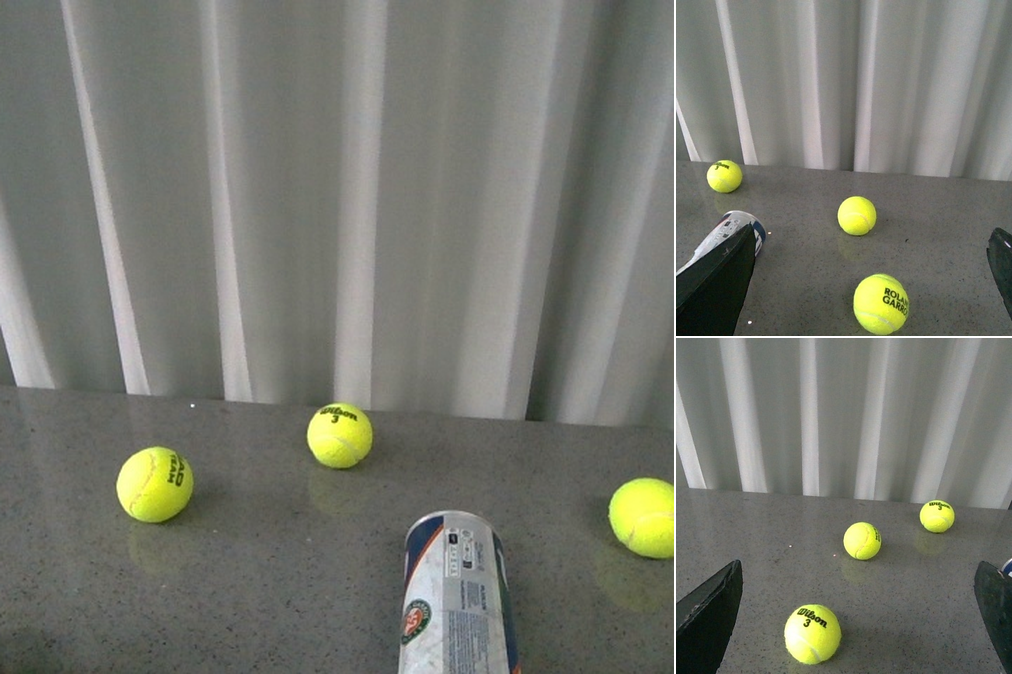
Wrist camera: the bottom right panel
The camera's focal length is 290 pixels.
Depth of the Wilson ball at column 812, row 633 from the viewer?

31.9 cm or so.

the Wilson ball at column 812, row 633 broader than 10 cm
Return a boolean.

False

